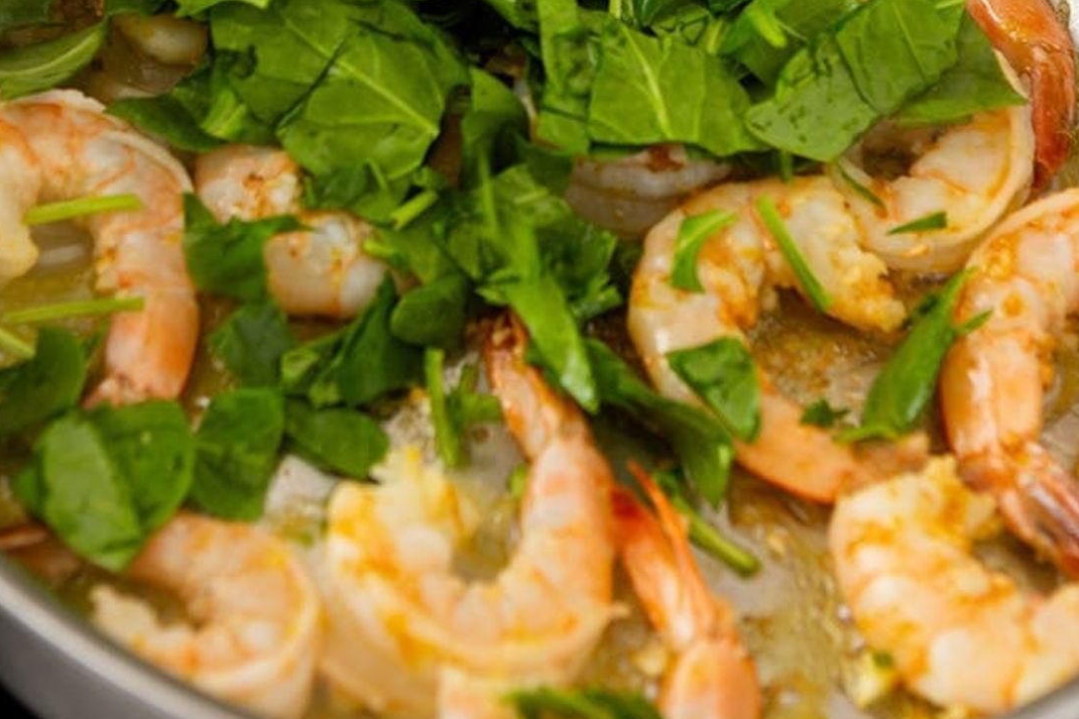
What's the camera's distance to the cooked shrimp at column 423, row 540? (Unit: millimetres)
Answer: ~654 millimetres
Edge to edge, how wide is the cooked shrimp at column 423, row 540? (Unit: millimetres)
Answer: ~52 millimetres
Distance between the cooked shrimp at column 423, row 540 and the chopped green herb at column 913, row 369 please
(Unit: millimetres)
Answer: ~104 millimetres
